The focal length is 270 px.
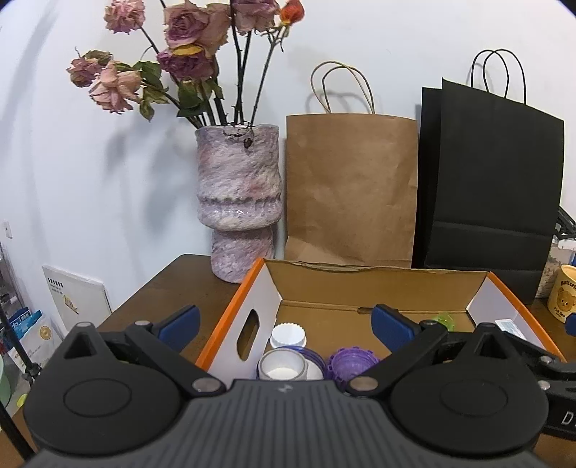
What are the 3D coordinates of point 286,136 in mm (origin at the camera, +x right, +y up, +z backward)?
(0, 163, -400)

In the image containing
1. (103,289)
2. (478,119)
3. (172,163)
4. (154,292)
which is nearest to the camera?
(478,119)

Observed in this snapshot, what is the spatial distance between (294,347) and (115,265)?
593 mm

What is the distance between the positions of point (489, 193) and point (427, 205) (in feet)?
0.32

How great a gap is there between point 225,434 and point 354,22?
0.52 metres

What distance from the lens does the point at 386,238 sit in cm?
37.9

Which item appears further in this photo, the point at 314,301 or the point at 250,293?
the point at 314,301

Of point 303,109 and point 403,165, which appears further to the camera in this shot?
point 303,109

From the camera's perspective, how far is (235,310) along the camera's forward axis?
0.787ft

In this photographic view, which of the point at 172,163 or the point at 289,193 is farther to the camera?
the point at 172,163

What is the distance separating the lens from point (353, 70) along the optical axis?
366 mm

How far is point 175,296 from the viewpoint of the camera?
0.38m

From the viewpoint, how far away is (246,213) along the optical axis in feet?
1.19

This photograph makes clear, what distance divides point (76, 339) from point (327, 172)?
0.37 metres

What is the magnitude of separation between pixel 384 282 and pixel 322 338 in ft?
0.36

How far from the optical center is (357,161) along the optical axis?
1.204 ft

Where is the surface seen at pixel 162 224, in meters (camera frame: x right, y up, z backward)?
(-0.270, 0.036, -0.541)

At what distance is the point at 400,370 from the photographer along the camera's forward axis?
0.06 m

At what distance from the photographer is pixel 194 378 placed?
0.06 m

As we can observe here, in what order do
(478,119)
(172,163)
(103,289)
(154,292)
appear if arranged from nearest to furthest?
(478,119) < (154,292) < (172,163) < (103,289)

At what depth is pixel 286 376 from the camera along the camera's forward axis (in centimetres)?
21.7

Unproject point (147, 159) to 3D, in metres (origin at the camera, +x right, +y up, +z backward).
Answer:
(-0.294, 0.172, -0.495)

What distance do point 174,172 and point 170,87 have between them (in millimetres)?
182
